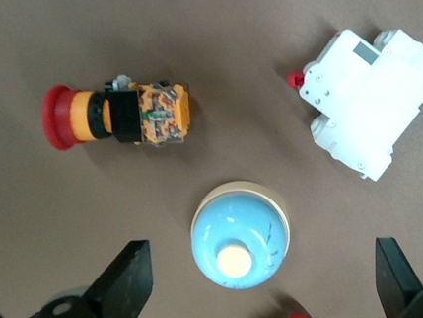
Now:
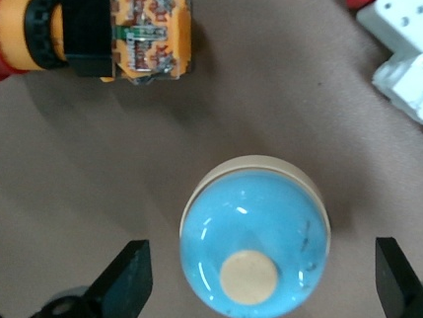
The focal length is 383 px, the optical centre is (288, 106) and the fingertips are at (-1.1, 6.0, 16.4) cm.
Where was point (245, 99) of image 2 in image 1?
[227, 145]
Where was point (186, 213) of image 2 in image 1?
[194, 223]
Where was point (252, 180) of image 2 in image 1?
[236, 199]
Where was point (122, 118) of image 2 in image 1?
[149, 163]
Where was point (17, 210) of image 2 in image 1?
[82, 226]
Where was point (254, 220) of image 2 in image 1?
[238, 224]
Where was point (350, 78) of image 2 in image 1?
[296, 127]
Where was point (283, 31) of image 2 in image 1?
[249, 99]
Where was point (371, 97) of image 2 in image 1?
[309, 140]
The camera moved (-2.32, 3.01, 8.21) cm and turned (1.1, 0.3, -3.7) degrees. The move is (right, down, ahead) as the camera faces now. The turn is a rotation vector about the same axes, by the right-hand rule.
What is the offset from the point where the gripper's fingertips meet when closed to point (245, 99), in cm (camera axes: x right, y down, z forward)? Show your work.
Same point in image 1: (227, 145)
Lens distortion: small
With the camera's turn undone = (227, 145) rotated by (-1.1, -0.3, 3.7) degrees = (222, 148)
Shift in y = 148 - 99 = 49 px
Pixels from centre = 148 - 106 = 42 px
Depth = (focal length * move down - pixels from centre * move ahead) / shift = (383 * 3.01 - 42 * 8.21) / 49 = (1152.83 - 344.82) / 49 = 808.01 / 49 = 16.5 cm
Right of the camera = (x - centre x) * depth / focal length = (245 - 288) * 16.5 / 383 = -1.9 cm
Down from the camera = (y - centre y) * depth / focal length = (99 - 106) * 16.5 / 383 = -0.3 cm
From the fingertips = (right, down, depth) - fingertips = (-1.9, -0.3, 16.5) - (-1.1, 6.0, 16.4) = (-0.8, -6.3, 0.1) cm
Would the fingertips close on that exact spot? no
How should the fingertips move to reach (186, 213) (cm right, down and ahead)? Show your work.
Same point in image 1: (194, 223)
Lens distortion: small, but the shift is too small to rely on once the turn is undone
Depth ~ 15.9 cm
Right of the camera = (x - centre x) * depth / focal length = (186 - 288) * 15.9 / 383 = -4.2 cm
Down from the camera = (y - centre y) * depth / focal length = (213 - 106) * 15.9 / 383 = 4.4 cm
From the fingertips = (right, down, depth) - fingertips = (-4.2, 4.4, 15.9) - (-1.1, 6.0, 16.4) = (-3.1, -1.6, -0.5) cm
Would the fingertips close on that exact spot? maybe
